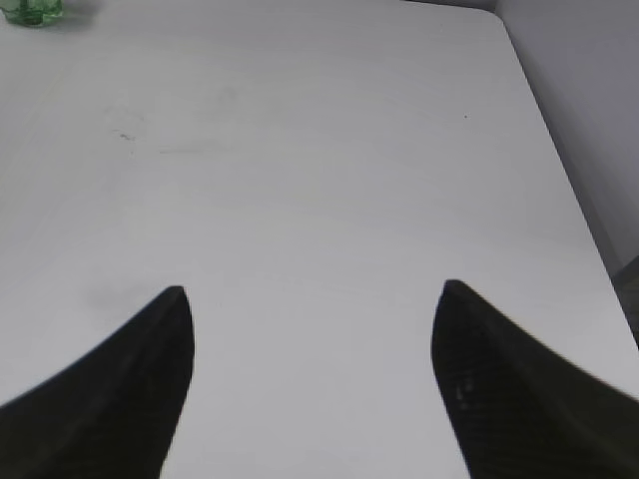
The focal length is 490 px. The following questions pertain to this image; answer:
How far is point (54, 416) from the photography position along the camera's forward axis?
69mm

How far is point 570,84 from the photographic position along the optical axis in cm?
51.9

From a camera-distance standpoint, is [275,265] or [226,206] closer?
[275,265]

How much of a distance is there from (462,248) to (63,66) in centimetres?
40.5

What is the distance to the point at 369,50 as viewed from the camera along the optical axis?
1.799ft

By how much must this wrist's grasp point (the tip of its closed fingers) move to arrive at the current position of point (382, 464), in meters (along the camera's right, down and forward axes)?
(0.037, 0.117, 0.169)

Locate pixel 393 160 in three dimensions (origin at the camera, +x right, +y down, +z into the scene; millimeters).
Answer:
(66, -56, 446)

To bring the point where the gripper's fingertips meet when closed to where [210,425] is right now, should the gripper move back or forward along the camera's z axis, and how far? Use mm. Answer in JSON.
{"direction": "forward", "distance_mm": 170}

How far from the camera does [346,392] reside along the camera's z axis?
1.026ft

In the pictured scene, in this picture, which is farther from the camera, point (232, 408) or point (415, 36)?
point (415, 36)

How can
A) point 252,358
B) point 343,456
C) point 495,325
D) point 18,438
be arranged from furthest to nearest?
point 252,358
point 343,456
point 495,325
point 18,438

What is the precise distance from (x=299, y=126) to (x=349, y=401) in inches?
10.04

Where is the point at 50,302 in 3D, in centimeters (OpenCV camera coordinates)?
(-17.8, 5.4, 32.5)

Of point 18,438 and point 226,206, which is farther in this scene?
point 226,206

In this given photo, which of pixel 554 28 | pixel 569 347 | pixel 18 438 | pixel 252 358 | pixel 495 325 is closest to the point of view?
pixel 18 438

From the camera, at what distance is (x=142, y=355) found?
0.289ft

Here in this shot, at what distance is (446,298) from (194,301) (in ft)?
0.846

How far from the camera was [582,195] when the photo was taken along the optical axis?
495 mm

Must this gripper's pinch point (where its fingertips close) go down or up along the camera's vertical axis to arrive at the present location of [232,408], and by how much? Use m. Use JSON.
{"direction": "down", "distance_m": 0.088}

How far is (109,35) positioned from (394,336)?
0.418 metres

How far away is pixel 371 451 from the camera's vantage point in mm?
293

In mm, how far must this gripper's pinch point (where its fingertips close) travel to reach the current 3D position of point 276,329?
219

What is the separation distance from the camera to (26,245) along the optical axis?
13.70 inches

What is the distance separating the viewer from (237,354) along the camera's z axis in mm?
319

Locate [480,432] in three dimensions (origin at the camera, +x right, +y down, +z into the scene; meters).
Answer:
(0.031, 0.041, 0.096)

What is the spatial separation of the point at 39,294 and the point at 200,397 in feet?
0.427
